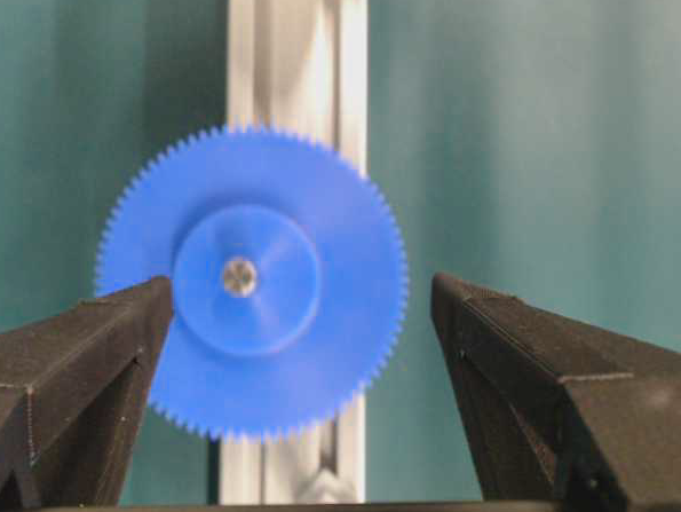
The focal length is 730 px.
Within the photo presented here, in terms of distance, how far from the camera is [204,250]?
0.911 feet

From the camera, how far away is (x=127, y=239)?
287mm

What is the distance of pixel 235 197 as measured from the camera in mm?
285

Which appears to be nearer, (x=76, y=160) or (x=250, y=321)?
(x=250, y=321)

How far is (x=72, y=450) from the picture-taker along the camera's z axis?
12.9cm

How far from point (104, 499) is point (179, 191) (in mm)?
175

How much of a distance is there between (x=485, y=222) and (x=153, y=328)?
8.62 inches

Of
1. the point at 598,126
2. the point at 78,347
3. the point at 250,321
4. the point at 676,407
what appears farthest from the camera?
the point at 598,126

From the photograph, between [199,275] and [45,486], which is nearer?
[45,486]

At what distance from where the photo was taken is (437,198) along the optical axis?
342mm

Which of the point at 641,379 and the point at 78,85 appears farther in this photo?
the point at 78,85

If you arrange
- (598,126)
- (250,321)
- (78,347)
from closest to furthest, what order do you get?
(78,347), (250,321), (598,126)

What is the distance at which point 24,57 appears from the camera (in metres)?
0.350

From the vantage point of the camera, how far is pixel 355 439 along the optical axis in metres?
0.303

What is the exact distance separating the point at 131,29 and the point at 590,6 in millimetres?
220

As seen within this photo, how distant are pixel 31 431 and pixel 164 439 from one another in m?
0.244

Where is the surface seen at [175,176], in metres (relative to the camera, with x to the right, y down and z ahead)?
(-0.065, -0.031, 0.288)

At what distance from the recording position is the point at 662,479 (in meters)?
0.085

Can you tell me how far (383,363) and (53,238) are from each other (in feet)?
0.549

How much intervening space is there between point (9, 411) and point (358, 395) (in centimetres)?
22.3

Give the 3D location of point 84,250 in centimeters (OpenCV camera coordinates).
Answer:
(-12.2, -0.3, 34.2)

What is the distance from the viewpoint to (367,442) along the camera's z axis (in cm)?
33.3

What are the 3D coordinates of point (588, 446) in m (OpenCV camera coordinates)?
(0.030, 0.023, 0.089)
